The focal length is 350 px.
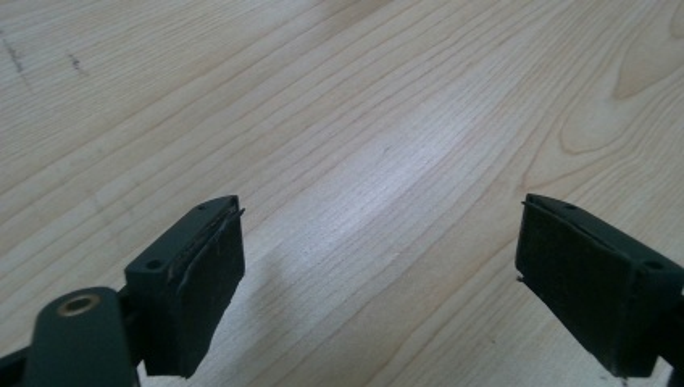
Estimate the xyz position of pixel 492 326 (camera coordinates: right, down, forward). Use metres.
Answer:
(0.053, 0.047, 0.121)

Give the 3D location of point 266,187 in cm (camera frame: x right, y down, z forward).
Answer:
(-2.9, -0.2, 13.7)

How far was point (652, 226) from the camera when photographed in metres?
0.137

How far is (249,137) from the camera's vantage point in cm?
14.5

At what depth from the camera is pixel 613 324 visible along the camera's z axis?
6.4 centimetres

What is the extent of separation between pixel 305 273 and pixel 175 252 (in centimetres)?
6.4

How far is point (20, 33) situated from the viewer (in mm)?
161

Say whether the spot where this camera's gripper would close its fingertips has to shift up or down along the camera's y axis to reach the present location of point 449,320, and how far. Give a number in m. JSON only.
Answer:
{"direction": "down", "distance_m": 0.038}

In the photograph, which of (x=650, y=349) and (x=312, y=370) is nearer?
(x=650, y=349)

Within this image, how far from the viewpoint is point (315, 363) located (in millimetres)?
115

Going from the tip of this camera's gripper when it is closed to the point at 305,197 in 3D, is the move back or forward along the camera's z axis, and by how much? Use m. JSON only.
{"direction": "forward", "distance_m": 0.024}

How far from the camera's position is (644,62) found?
0.168 m

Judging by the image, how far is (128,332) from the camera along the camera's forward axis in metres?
0.060

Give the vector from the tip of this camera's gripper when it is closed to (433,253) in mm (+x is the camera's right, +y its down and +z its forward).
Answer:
(24, 16, 18)

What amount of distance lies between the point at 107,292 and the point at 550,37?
0.205 metres

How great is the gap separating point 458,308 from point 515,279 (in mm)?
24

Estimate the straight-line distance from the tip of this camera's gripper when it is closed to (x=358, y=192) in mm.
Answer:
27

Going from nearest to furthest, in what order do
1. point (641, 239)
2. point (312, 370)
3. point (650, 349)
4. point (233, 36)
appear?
point (650, 349) < point (312, 370) < point (641, 239) < point (233, 36)

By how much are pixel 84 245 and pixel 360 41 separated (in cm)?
14.4

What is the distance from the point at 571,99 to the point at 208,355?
0.601 ft

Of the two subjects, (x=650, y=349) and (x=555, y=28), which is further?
(x=555, y=28)

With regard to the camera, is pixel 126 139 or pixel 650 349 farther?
pixel 126 139

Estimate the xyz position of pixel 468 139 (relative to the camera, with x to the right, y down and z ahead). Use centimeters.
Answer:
(5.5, -2.3, 14.9)

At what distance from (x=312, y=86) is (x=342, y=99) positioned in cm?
1.5

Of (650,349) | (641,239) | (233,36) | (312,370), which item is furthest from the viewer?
(233,36)

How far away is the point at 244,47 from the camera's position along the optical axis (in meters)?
0.163

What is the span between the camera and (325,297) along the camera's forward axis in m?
0.123
